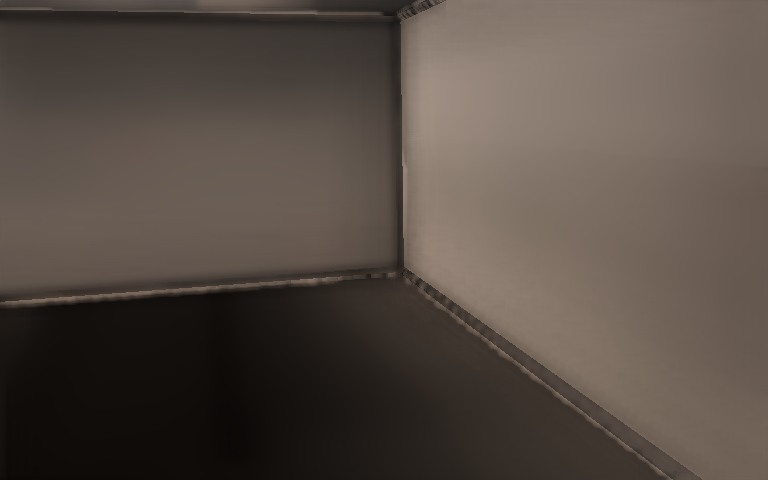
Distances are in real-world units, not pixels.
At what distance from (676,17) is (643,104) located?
0.075 ft

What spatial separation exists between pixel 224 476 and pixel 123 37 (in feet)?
0.830

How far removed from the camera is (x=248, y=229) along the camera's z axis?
1.272 feet

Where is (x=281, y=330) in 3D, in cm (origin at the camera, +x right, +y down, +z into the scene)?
(-4.3, 3.8, 30.3)

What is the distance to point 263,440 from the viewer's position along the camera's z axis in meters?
0.201

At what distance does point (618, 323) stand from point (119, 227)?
265 mm

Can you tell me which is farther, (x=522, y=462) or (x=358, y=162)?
(x=358, y=162)

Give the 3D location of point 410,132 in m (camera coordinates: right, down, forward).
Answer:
(0.014, -0.057, 0.382)

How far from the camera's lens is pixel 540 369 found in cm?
24.6

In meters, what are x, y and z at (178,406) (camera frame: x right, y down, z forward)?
(-0.064, 0.052, 0.226)

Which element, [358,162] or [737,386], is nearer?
[737,386]

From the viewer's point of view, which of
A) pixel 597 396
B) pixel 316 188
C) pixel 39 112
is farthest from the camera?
pixel 316 188

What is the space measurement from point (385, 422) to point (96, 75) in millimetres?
244

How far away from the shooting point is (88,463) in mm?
189

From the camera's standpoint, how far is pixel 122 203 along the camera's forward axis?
36.9 centimetres

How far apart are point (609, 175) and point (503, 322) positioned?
0.094m

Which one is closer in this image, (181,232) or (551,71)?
(551,71)

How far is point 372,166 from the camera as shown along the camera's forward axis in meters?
0.399

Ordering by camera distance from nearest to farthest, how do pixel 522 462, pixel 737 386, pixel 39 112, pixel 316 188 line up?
pixel 737 386
pixel 522 462
pixel 39 112
pixel 316 188

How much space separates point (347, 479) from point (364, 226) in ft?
0.770

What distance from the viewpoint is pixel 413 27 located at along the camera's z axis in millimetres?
365

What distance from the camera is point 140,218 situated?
373mm

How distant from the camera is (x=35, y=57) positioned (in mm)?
349
